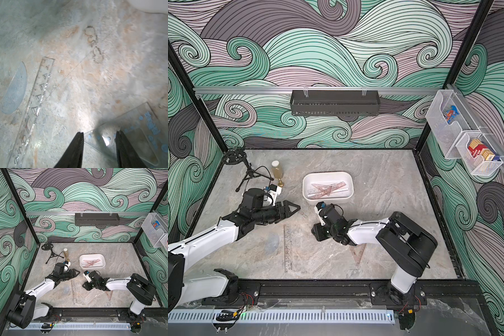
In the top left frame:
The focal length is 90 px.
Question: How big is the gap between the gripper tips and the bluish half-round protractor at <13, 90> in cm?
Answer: 19.9 cm

